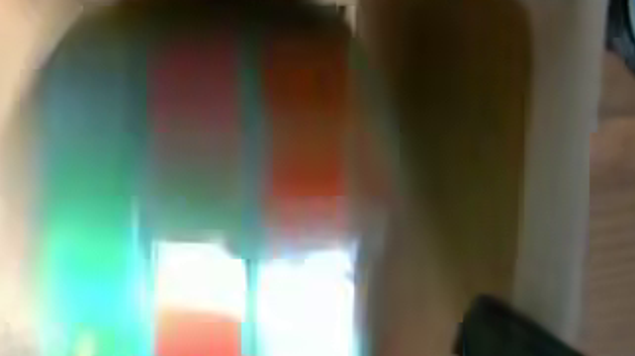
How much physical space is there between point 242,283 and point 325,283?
0.051 feet

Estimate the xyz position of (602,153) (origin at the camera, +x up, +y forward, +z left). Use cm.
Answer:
(0.8, 20.3, -8.1)

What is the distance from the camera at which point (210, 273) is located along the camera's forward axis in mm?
120

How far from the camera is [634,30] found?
171mm

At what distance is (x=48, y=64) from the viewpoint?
16.2cm

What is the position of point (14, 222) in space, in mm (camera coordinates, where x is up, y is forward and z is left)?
(-13, 173, 85)

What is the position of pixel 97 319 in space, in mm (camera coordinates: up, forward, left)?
(-27, 120, 42)

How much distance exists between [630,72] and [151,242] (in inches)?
5.89

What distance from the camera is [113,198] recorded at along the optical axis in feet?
0.376

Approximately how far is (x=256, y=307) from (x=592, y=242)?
127 millimetres

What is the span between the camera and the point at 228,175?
0.117 m

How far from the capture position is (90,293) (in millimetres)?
118

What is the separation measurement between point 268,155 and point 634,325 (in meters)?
0.155

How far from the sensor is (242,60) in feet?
0.388

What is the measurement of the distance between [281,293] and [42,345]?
10.0cm

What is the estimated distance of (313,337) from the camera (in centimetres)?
12.8

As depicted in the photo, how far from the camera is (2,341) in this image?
7.16 inches
